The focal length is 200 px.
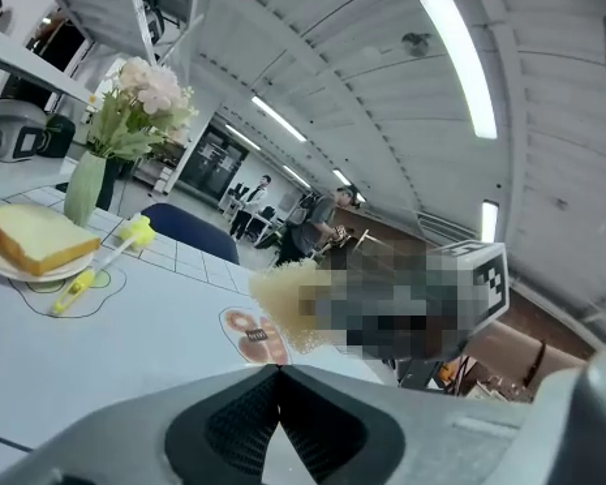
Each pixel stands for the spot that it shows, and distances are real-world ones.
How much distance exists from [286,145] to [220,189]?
1885 millimetres

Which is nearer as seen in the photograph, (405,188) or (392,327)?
(392,327)

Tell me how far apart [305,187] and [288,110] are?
1891mm

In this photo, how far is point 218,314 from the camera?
11.08 inches

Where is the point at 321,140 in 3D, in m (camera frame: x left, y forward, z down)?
(-0.418, 4.082, -2.198)

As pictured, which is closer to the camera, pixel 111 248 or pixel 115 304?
pixel 115 304

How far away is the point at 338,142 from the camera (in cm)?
383.3

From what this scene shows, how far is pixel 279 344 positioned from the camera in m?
0.311

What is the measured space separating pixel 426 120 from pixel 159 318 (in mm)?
3040

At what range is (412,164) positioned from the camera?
3.157 m

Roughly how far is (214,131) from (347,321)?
205.39 inches

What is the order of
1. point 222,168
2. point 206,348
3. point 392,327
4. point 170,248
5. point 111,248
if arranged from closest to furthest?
point 392,327
point 206,348
point 111,248
point 170,248
point 222,168

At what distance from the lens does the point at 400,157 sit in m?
3.184

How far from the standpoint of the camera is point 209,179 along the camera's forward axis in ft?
13.869

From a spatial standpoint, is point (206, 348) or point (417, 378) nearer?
point (417, 378)

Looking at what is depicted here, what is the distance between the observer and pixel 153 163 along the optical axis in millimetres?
3565

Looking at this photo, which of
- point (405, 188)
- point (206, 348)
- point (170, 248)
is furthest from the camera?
point (405, 188)

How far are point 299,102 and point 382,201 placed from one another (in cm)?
310.3

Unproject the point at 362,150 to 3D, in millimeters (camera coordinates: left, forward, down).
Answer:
(-1143, 3596, -1742)

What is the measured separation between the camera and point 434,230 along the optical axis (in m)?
4.072

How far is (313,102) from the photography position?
9.992 ft

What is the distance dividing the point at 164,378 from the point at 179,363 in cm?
2.7

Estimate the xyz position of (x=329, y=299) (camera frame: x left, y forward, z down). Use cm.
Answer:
(-2.2, 15.7, 4.6)
